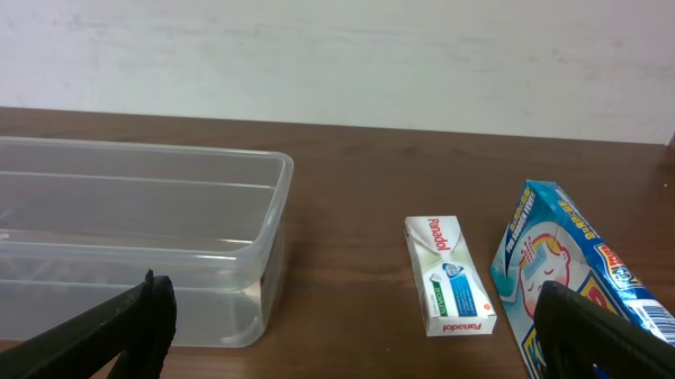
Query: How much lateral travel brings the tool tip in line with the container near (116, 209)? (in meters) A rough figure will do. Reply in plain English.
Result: The lateral shift required before the jaws line up with the container near (116, 209) is 0.22 m to the left.
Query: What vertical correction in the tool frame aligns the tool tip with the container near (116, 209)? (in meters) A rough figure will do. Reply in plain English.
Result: The up/down move of the end effector in its own frame that lines it up with the container near (116, 209) is 0.10 m down.
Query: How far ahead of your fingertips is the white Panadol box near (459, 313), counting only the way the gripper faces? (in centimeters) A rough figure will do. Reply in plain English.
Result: Along the tool axis, the white Panadol box near (459, 313) sits beyond the tool tip by 13 cm.
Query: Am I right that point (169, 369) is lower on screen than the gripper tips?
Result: Yes.
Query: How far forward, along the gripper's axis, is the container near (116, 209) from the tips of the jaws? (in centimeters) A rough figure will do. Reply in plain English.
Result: Along the gripper's pointing direction, the container near (116, 209) lies ahead of the fingertips by 22 cm.
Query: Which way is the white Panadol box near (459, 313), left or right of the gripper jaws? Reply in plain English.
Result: Relative to my fingers, the white Panadol box near (459, 313) is on my right.
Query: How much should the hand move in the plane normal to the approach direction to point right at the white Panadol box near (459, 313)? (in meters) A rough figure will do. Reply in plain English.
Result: The in-plane displacement from the gripper axis to the white Panadol box near (459, 313) amounts to 0.08 m to the right and 0.13 m down.
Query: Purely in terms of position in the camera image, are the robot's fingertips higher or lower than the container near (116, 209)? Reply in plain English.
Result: In the camera image, the robot's fingertips appear lower than the container near (116, 209).
